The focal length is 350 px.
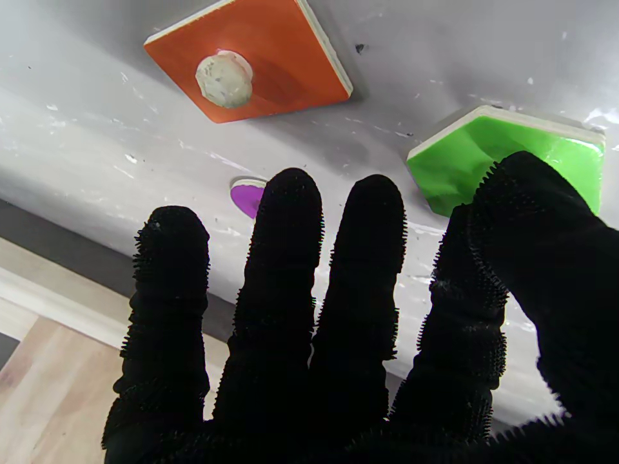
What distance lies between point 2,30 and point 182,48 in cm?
8.2

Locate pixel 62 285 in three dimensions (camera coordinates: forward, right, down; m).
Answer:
(0.471, -0.323, 0.070)

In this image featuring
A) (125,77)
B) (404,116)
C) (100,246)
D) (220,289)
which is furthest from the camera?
(100,246)

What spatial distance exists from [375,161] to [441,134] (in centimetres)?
2.6

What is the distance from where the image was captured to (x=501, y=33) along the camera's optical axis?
0.063 m

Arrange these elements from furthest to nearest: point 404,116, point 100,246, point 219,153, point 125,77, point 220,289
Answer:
point 100,246 → point 220,289 → point 219,153 → point 125,77 → point 404,116

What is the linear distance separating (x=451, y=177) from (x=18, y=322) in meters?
0.547

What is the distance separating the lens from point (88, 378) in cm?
45.0

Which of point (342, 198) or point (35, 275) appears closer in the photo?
point (342, 198)

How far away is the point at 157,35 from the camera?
9.5cm

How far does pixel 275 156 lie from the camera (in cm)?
12.9

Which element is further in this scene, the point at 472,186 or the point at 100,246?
the point at 100,246

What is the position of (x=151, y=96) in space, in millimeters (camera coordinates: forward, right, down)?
(125, -55, -47)

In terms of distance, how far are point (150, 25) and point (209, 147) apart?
0.167ft

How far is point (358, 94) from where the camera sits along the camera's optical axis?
0.291 feet

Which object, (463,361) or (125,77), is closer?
(463,361)

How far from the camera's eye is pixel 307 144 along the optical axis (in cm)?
11.6

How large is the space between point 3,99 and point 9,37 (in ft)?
0.225

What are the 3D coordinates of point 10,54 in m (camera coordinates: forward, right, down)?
(0.136, -0.113, -0.067)

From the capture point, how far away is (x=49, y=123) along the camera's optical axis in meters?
0.183

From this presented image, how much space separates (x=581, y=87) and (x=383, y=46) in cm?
3.9

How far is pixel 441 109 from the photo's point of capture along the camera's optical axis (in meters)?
0.083

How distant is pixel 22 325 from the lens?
17.61 inches
